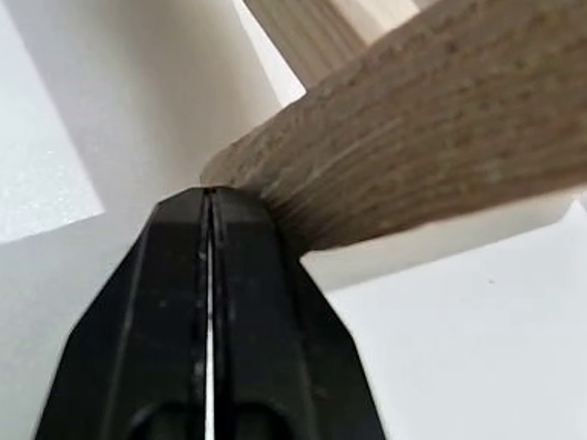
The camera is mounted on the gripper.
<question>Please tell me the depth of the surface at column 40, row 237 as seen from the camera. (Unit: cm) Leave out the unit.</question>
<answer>9.6</answer>
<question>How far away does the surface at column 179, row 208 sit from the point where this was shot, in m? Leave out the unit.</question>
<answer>0.080</answer>
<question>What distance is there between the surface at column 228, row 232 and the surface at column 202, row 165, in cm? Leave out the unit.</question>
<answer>6.0</answer>
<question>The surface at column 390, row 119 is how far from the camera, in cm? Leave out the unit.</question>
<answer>7.0</answer>
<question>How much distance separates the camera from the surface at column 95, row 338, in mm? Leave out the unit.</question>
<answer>59</answer>
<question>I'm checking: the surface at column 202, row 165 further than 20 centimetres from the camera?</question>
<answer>no</answer>
